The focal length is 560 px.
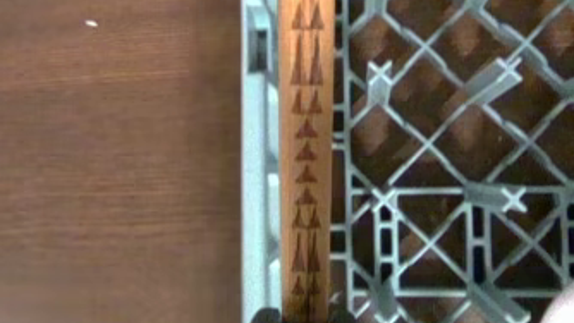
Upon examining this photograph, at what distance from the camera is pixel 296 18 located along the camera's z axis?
7.9 centimetres

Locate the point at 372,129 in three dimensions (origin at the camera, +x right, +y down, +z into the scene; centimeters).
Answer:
(4.9, -1.9, 32.3)

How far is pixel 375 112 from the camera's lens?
0.322 meters

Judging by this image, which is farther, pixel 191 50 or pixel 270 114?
pixel 191 50

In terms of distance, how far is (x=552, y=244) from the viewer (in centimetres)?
30.4

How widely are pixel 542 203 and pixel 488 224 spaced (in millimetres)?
32

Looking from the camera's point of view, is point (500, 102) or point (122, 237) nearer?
point (500, 102)

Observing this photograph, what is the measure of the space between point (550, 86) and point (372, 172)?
0.366ft

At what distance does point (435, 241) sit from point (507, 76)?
0.113m

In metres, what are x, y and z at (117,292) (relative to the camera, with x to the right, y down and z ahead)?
(-0.104, 0.080, 0.347)

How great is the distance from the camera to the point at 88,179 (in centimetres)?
35.2

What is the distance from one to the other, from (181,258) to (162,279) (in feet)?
0.056

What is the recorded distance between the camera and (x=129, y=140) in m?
0.349

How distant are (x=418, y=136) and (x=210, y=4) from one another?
151 millimetres

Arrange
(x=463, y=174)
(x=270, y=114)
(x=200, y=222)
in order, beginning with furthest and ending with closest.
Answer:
(x=200, y=222)
(x=463, y=174)
(x=270, y=114)

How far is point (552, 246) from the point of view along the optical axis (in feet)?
0.998

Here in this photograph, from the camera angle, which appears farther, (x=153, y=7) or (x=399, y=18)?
(x=153, y=7)

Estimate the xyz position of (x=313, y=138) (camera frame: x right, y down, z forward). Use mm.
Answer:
(4, -3, 83)

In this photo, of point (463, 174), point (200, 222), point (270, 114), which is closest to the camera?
point (270, 114)

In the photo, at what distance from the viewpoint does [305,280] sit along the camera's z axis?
8.7cm

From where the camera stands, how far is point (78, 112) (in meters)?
0.354

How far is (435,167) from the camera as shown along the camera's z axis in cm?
31.5

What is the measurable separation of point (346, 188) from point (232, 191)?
70 mm
